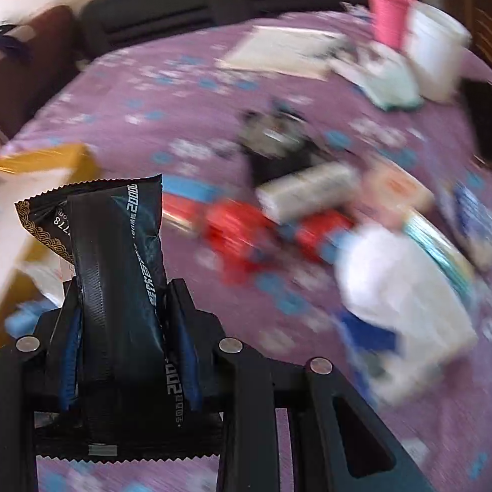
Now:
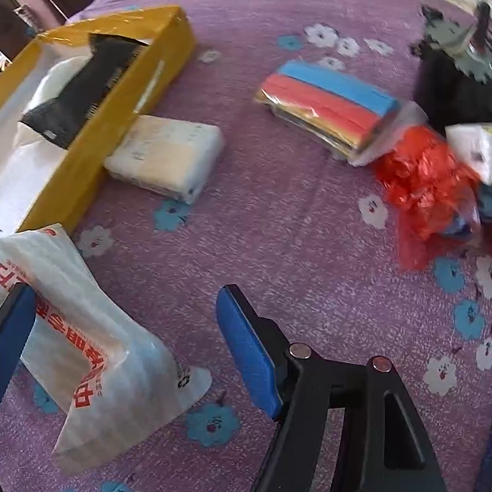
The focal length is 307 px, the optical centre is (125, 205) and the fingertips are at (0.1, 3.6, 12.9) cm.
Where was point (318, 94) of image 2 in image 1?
[165, 197]
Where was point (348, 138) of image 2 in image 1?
[183, 222]
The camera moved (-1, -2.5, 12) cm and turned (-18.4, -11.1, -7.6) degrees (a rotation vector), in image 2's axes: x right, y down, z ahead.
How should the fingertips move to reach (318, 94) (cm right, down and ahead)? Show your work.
Match in image 1: (165, 197)
Lens distortion: too large to triangulate
Depth by eye ≈ 13.8 cm
Right of the camera ≈ 10.8 cm
Down from the camera ≈ -6.2 cm
From the fingertips = (right, down, depth) - fingertips = (10.8, -6.2, 13.8) - (0.1, 3.6, 12.9) = (10.7, -9.8, 0.9) cm
Between the fingers? no
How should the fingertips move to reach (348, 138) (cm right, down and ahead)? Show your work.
Match in image 1: (183, 222)
Lens distortion: too large to triangulate
Depth by eye ≈ 11.7 cm
Right of the camera ≈ 10.8 cm
Down from the camera ≈ -3.3 cm
From the fingertips = (right, down, depth) - fingertips = (10.8, -3.3, 11.7) - (0.1, 3.6, 12.9) = (10.7, -6.9, -1.2) cm
Between the fingers? no
